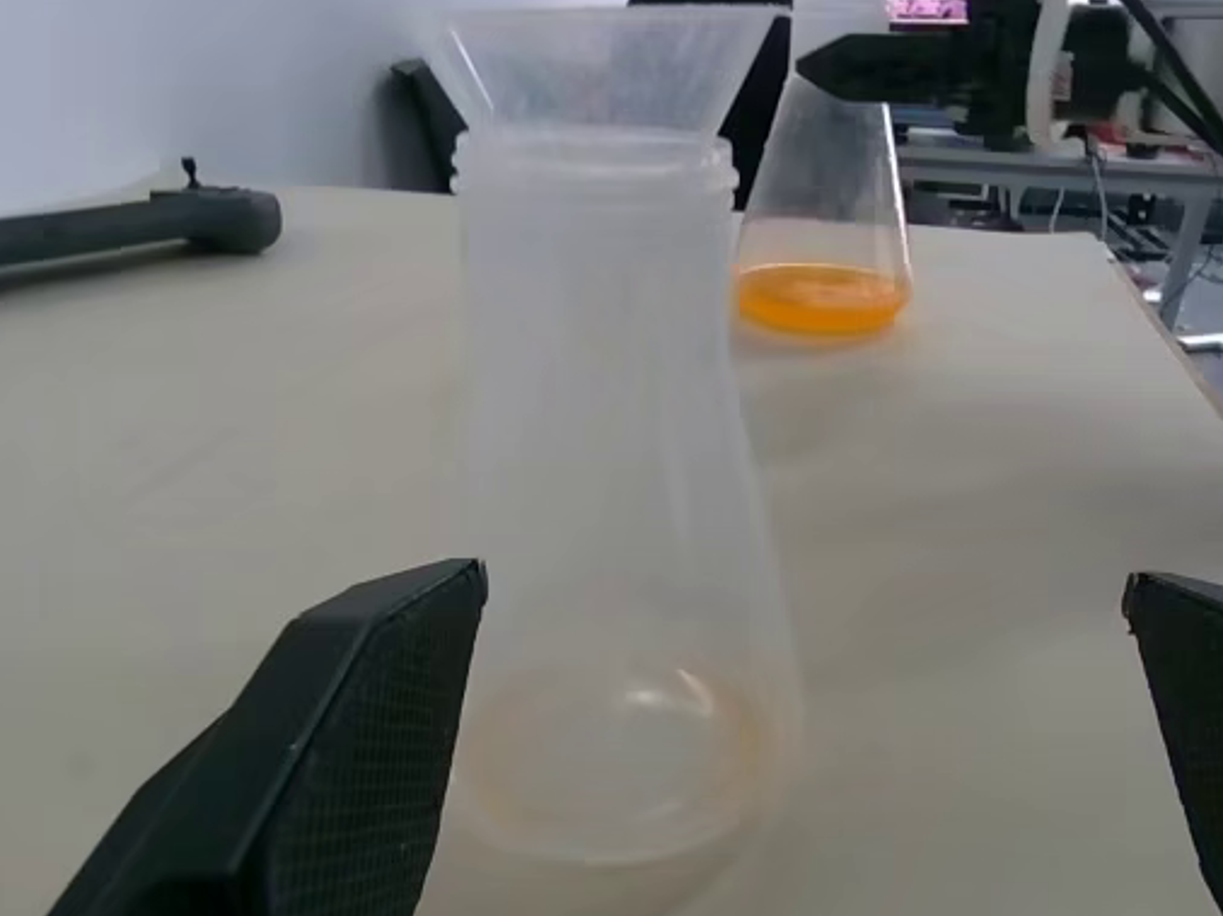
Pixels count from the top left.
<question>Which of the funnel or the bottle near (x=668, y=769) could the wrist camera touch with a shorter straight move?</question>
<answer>the funnel</answer>
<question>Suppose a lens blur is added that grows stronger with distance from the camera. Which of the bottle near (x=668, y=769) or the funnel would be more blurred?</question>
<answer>the bottle</answer>
